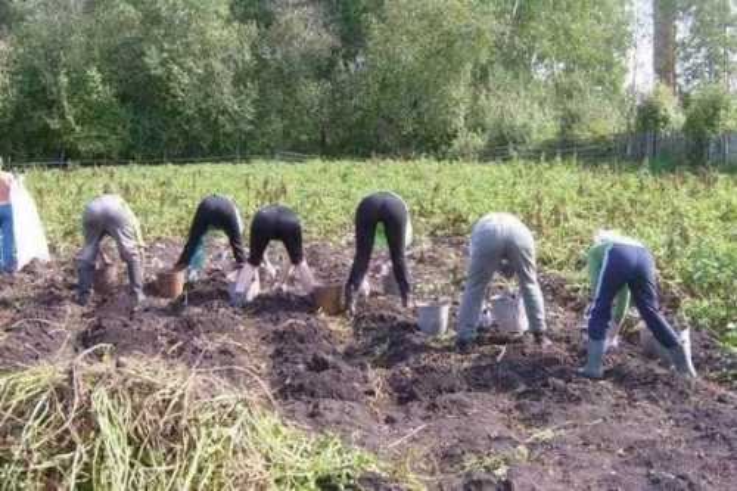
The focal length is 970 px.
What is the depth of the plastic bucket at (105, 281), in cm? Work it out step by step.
Edge pixels: (105, 262), (105, 295)
Actual size: about 28.3 cm
Apparent size = 295 - 262 = 33 px
Distance from the camera = focal length * actual size / apparent size = 970 * 28.3 / 33 = 831.8 cm
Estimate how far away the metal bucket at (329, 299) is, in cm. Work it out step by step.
Edge pixels: (311, 299), (344, 299)
Actual size: about 25.7 cm
Apparent size = 344 - 311 = 33 px
Distance from the camera = focal length * actual size / apparent size = 970 * 25.7 / 33 = 755.4 cm
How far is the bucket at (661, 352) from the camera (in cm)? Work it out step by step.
Edge pixels: (641, 344), (691, 344)
Actual size: about 33.6 cm
Apparent size = 691 - 641 = 50 px
Distance from the camera = focal length * actual size / apparent size = 970 * 33.6 / 50 = 651.8 cm
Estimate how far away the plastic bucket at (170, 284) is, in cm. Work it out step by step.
Edge pixels: (170, 269), (170, 299)
Actual size: about 24.9 cm
Apparent size = 299 - 269 = 30 px
Distance from the camera = focal length * actual size / apparent size = 970 * 24.9 / 30 = 805.1 cm
